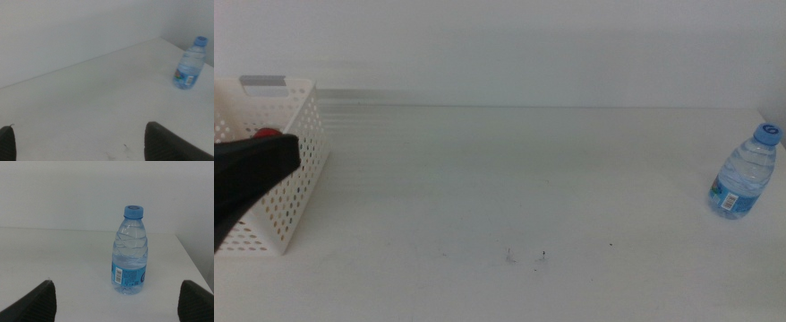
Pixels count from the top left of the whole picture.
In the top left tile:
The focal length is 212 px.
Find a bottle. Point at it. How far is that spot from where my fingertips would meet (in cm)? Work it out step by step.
Where the fingertips would meet: pixel (82, 136), depth ~ 11.9 cm
Bottle: pixel (189, 63), depth ~ 59.4 cm
Forward = object depth - fingertip depth = 59.4 - 11.9 = 47.5 cm
Right of the fingertips ~ 31.3 cm
Down from the fingertips ~ -8.9 cm
Distance = sqrt(forward**2 + right**2 + down**2) = sqrt(47.5**2 + 31.3**2 + (-8.9)**2) = 57.6 cm
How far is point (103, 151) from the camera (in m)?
0.498
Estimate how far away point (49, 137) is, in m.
0.533
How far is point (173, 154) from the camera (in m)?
0.088
